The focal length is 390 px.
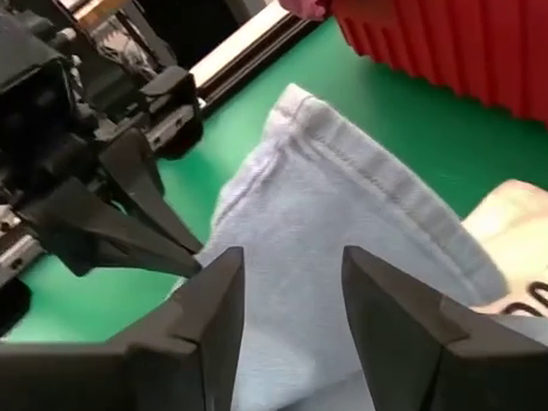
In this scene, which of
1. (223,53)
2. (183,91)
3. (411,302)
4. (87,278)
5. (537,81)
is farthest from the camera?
(223,53)

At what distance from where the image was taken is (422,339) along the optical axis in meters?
0.065

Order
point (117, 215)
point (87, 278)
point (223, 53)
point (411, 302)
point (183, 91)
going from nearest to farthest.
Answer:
1. point (411, 302)
2. point (117, 215)
3. point (183, 91)
4. point (87, 278)
5. point (223, 53)

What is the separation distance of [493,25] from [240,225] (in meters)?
0.267

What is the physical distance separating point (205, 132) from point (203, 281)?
1.824ft

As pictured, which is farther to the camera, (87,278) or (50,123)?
(87,278)

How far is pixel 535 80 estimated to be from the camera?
12.46 inches

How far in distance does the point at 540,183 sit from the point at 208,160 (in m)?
0.401

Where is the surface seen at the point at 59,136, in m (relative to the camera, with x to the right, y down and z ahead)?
(-0.113, -0.036, 0.197)

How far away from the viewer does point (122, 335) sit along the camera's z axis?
0.060 meters

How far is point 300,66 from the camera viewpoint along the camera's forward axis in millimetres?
598

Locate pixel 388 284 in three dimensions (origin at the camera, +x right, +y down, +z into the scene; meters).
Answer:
(0.023, 0.016, 0.080)

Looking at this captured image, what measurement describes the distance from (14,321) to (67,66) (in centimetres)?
13.6

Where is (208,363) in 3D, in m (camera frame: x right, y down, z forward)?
(-0.010, 0.025, 0.060)

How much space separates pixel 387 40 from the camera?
438 mm

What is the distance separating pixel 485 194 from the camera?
13.46 inches

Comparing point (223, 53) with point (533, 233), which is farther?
point (223, 53)

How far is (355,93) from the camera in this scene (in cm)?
50.2

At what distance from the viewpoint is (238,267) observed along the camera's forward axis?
0.089 m

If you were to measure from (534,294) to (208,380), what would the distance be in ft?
0.961

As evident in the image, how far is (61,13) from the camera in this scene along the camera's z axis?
0.458 metres

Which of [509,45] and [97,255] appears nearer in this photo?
[97,255]

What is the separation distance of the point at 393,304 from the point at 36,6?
54.6cm
